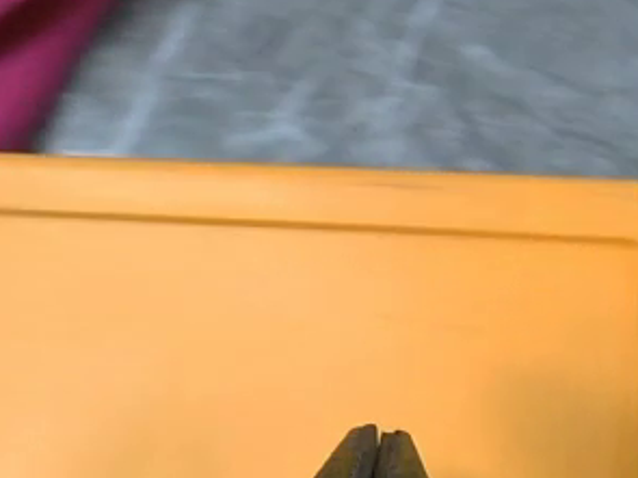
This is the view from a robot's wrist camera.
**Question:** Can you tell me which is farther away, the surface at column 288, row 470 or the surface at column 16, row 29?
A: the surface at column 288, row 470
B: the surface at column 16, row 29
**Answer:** B

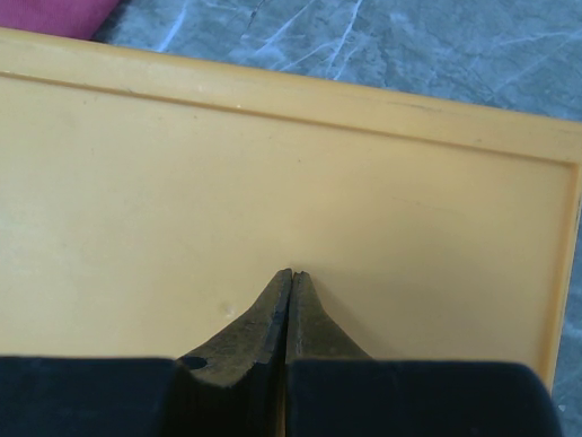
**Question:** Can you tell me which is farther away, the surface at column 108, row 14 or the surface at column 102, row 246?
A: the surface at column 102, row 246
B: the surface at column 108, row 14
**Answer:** B

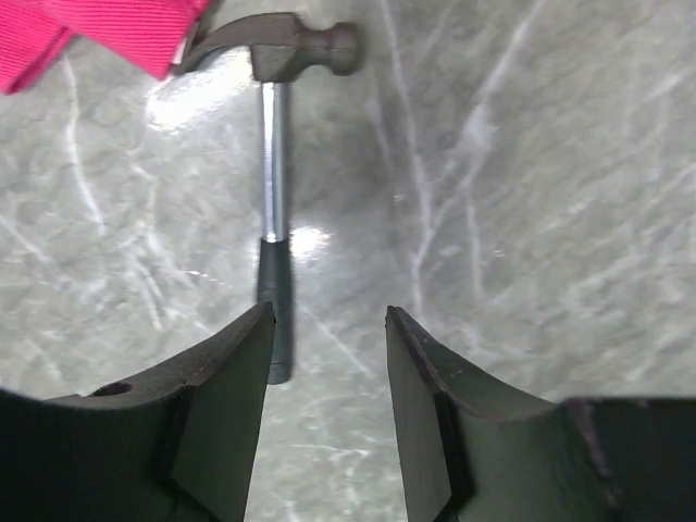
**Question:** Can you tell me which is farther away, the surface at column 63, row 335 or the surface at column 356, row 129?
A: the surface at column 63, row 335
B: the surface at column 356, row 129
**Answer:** A

